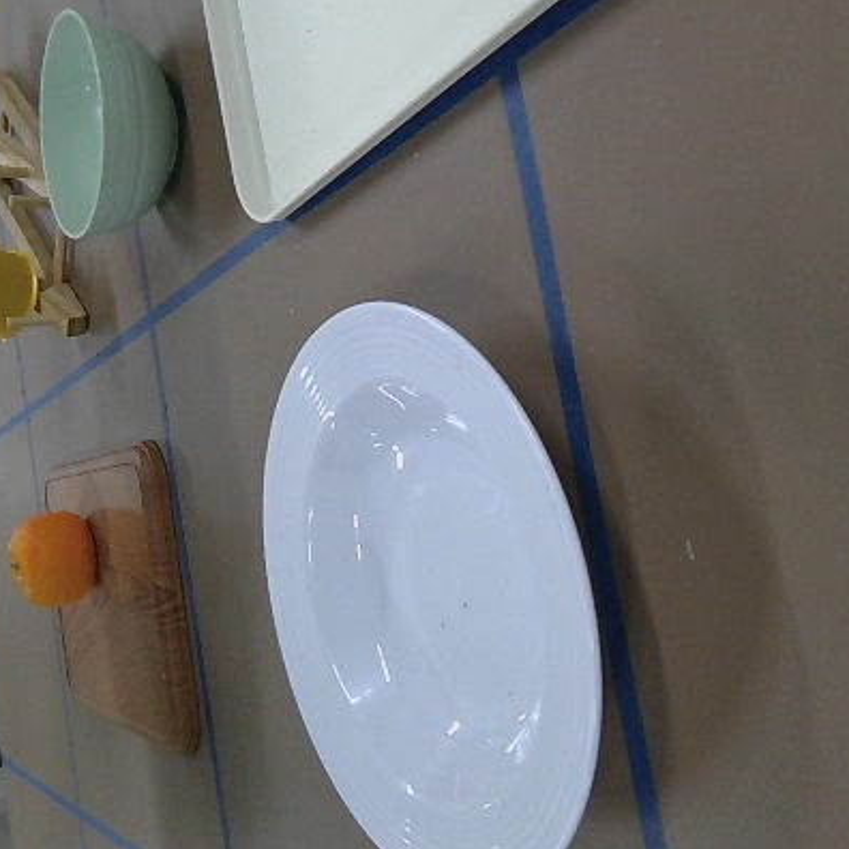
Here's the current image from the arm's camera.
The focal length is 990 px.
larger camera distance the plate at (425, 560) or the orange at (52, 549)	orange
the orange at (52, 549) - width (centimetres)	6
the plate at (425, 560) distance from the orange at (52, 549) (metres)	0.46
